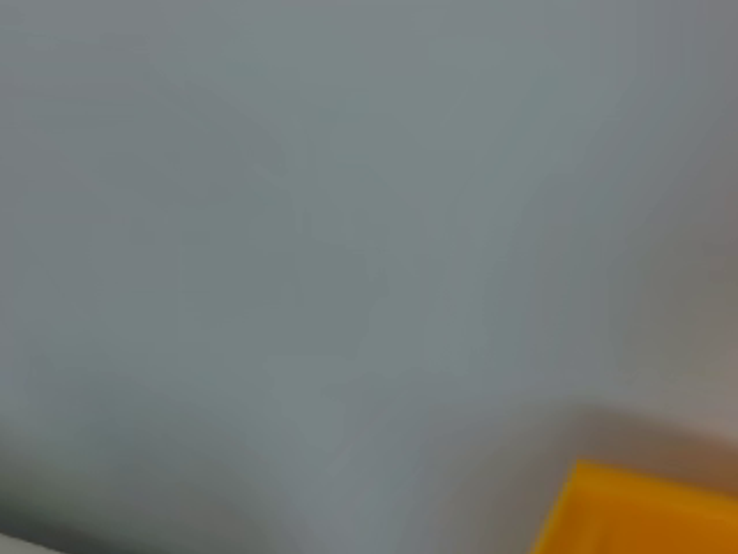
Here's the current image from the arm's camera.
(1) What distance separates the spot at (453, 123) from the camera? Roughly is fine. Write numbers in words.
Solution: three hundred four millimetres
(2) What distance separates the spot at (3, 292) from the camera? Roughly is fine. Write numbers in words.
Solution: four hundred thirteen millimetres
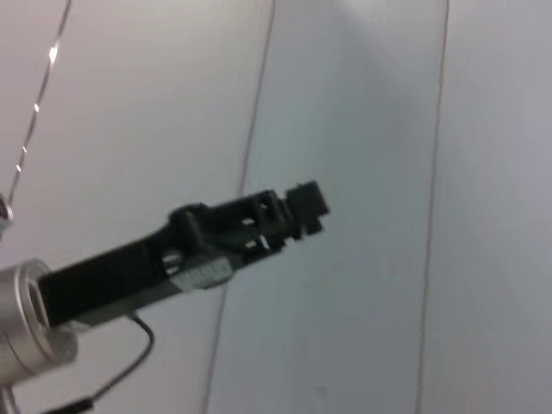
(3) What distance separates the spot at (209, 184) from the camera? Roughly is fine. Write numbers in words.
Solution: nine hundred twenty-four millimetres
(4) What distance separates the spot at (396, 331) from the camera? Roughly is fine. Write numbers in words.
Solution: six hundred fourteen millimetres
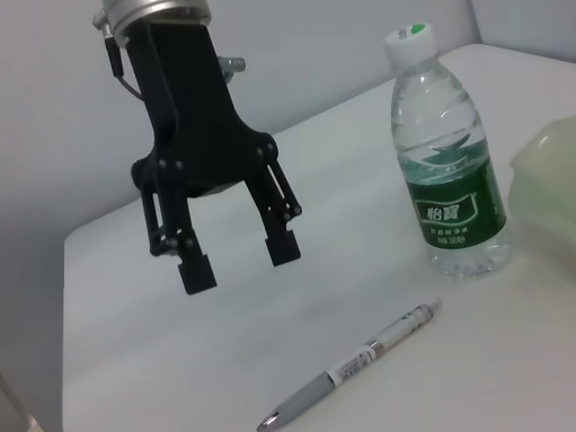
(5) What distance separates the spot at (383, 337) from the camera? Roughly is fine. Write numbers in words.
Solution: four hundred fifty-three millimetres
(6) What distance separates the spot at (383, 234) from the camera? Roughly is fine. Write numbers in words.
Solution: five hundred seventy-eight millimetres
